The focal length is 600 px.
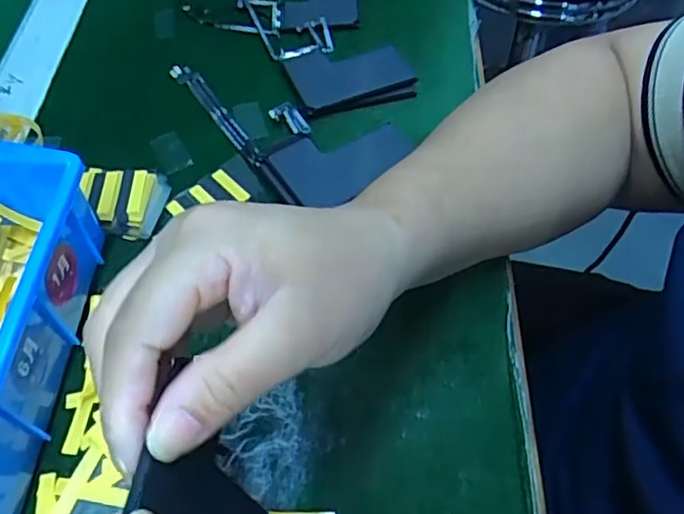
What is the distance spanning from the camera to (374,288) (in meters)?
0.206

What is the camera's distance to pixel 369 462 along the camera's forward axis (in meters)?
0.267

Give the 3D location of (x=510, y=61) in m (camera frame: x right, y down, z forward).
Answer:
(0.361, -0.419, 1.278)

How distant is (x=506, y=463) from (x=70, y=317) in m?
0.228

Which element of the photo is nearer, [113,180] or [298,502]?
[298,502]

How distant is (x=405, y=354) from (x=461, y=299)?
4.4 cm

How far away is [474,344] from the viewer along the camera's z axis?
0.974 ft

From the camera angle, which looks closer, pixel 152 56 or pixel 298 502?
pixel 298 502

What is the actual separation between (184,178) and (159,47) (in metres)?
0.130

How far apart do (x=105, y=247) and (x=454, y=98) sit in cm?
24.3

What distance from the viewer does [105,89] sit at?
1.353 feet

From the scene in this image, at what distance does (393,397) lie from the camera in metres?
0.282

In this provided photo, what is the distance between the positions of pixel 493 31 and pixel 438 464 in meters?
1.036

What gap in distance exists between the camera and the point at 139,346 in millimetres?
171

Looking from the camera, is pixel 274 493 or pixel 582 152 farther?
pixel 582 152

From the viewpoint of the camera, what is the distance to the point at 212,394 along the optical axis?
17.4 cm

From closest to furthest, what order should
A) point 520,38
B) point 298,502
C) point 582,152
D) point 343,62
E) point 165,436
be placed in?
point 165,436 → point 298,502 → point 582,152 → point 343,62 → point 520,38

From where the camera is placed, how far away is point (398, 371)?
0.288 meters

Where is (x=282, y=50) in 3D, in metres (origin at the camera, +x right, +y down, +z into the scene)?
(-0.041, -0.145, 0.417)

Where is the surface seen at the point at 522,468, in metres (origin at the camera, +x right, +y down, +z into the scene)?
(0.079, 0.093, 0.262)

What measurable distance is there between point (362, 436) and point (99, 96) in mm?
294

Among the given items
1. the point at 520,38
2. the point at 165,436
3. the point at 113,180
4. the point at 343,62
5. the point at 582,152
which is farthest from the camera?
the point at 520,38

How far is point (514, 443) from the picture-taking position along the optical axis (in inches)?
10.57
